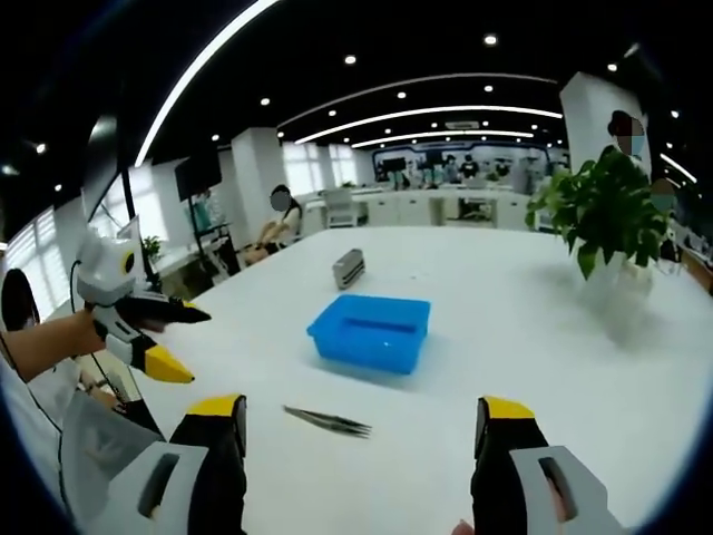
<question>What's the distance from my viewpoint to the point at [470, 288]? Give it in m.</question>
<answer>I'd estimate 0.489 m.</answer>
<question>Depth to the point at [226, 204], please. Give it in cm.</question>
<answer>Maybe 414.8 cm.</answer>
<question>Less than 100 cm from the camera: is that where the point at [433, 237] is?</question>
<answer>Yes</answer>
